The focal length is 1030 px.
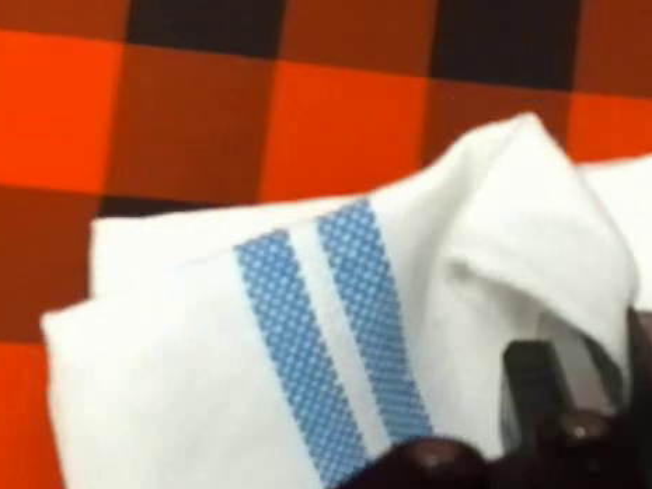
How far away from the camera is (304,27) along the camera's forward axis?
10.89 inches

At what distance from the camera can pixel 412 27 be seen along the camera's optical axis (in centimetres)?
27.8

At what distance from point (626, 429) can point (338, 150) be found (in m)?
0.156

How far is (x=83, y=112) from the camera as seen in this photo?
271mm

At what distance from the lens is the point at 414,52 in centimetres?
27.7

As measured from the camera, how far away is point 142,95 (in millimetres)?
272

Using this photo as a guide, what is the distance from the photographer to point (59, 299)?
26.4 cm

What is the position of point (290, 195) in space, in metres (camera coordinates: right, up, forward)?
(-0.009, 0.013, 0.271)

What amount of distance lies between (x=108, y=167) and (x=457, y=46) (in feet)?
0.320

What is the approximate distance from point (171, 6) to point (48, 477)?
4.90 inches

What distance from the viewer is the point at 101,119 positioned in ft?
0.889

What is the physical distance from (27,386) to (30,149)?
0.197ft

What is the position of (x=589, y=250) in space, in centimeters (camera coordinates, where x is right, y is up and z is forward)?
(4.5, -0.1, 17.2)

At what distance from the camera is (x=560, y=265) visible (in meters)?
0.171

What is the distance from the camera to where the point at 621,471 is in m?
0.117

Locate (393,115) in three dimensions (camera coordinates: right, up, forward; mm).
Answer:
(18, 34, 274)
